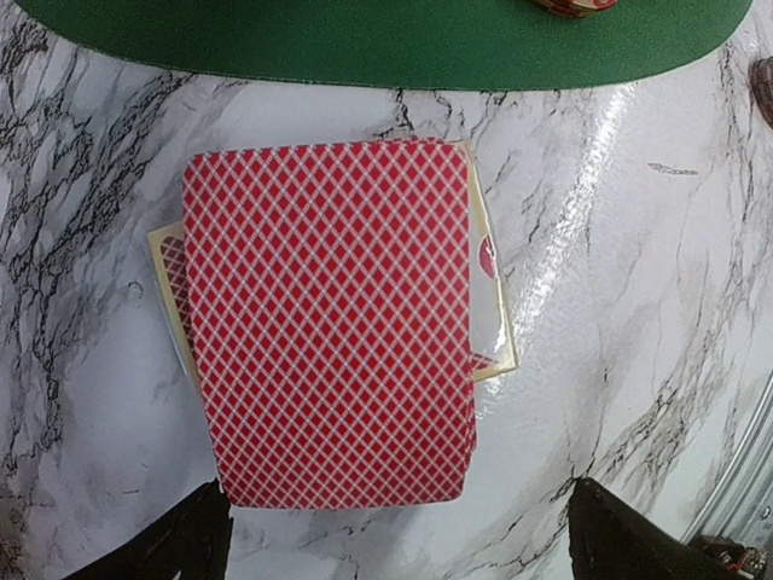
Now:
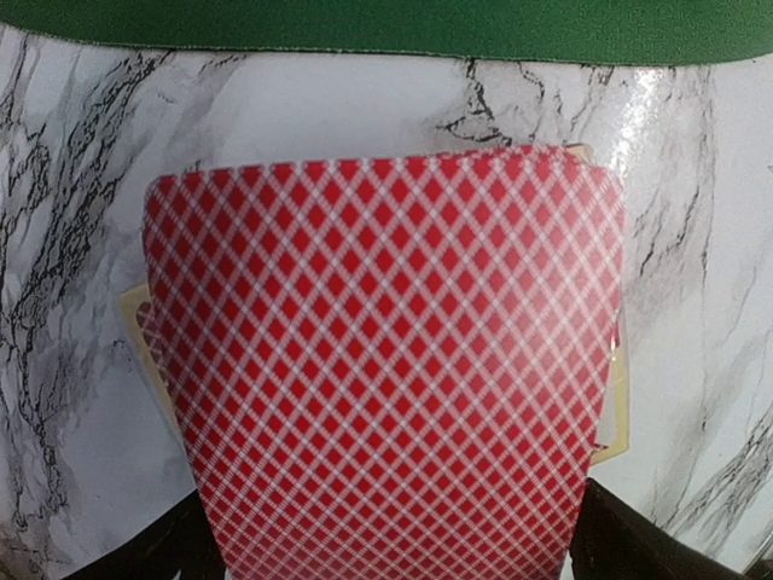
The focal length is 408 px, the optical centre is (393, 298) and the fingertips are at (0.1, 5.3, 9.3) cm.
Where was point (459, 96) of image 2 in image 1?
[390, 114]
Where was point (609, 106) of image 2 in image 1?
[501, 120]
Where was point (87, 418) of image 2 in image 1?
[95, 351]
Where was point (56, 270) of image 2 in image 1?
[87, 227]
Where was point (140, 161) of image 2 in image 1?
[167, 149]
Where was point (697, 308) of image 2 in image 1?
[584, 273]
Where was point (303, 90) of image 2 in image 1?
[285, 107]
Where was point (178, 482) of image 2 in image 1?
[163, 405]
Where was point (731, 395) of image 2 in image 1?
[630, 352]
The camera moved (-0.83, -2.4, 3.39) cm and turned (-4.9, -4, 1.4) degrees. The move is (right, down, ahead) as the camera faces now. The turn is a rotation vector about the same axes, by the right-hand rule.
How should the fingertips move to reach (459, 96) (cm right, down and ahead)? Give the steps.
Same point in image 1: (390, 114)
Lens distortion: too large to triangulate
Depth by eye ≈ 7.7 cm
Right of the camera ≈ 1.4 cm
Down from the camera ≈ -4.2 cm
From the fingertips = (right, down, depth) - fingertips = (1.4, -4.2, 7.7) - (0.1, 5.3, 9.3) = (1.3, -9.5, -1.6) cm
Between the fingers? no
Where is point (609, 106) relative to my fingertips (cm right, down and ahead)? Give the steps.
Same point in image 1: (501, 120)
Lens distortion: too large to triangulate
Depth by eye ≈ 7.8 cm
Right of the camera ≈ 5.0 cm
Down from the camera ≈ -4.4 cm
From the fingertips = (right, down, depth) - fingertips = (5.0, -4.4, 7.8) - (0.1, 5.3, 9.3) = (4.9, -9.7, -1.5) cm
Between the fingers? no
